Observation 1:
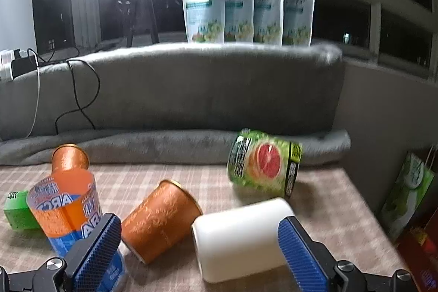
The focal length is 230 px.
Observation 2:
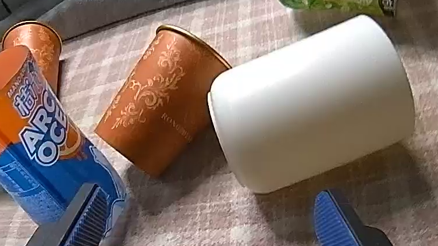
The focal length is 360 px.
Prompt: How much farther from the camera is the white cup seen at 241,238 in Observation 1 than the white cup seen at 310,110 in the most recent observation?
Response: 1.3 inches

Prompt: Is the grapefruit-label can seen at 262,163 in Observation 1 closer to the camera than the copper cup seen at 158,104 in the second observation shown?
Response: No

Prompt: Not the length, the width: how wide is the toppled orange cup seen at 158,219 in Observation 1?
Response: About 2.4 inches

